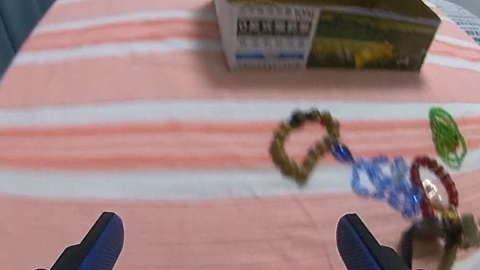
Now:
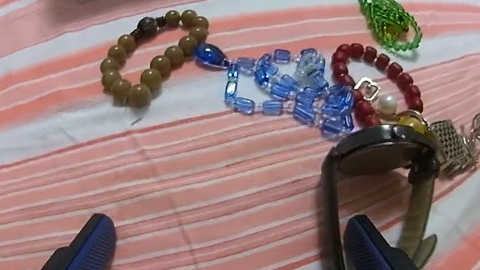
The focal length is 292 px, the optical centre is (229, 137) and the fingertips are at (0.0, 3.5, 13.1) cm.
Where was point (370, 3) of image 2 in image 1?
[436, 120]
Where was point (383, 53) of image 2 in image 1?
[440, 165]
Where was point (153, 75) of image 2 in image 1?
[311, 161]
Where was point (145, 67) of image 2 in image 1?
[304, 153]
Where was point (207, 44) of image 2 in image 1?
[342, 144]
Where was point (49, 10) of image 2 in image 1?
[199, 66]
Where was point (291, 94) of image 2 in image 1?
[388, 188]
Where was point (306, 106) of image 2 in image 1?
[395, 197]
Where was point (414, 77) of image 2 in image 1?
[456, 182]
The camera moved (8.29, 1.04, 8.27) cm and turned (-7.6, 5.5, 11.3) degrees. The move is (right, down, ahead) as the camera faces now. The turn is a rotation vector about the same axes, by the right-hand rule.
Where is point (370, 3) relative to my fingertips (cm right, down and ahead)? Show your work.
Match in image 1: (436, 120)
Lens distortion: too large to triangulate
Depth: about 19.4 cm
Right of the camera: about 11.2 cm
Down from the camera: about -10.6 cm
Offset = (right, down, depth) - fingertips = (11.2, -10.6, 19.4) - (0.0, 3.5, 13.1) = (11.2, -14.1, 6.3) cm
Between the fingers? no
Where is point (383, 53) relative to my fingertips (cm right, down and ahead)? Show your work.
Match in image 1: (440, 165)
Lens distortion: too large to triangulate
Depth: about 16.3 cm
Right of the camera: about 9.9 cm
Down from the camera: about -5.3 cm
Offset = (right, down, depth) - fingertips = (9.9, -5.3, 16.3) - (0.0, 3.5, 13.1) = (9.9, -8.8, 3.2) cm
Between the fingers? no
